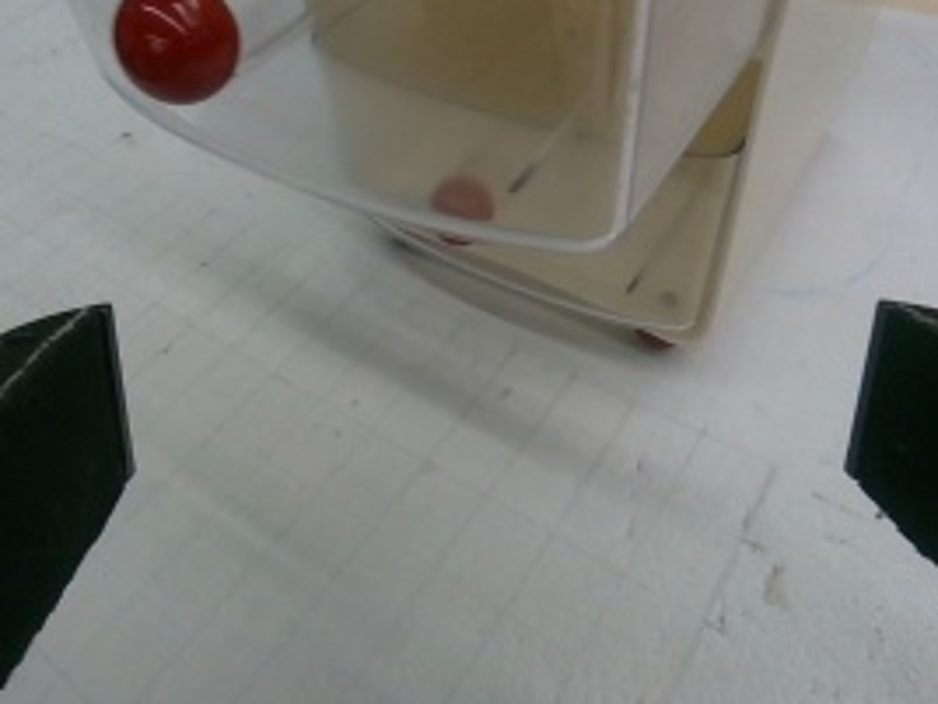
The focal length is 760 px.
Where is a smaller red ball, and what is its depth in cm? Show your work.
Location: (176, 29)
Edges: (113, 40), (239, 40)
Size in the image = 239 - 113 = 126 px
Actual size ≈ 1.7 cm
Distance = focal length × actual size / size in the image = 760 × 1.7 / 126 = 10.3 cm
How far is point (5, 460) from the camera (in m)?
0.07
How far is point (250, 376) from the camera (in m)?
0.24
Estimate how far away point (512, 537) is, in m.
0.19
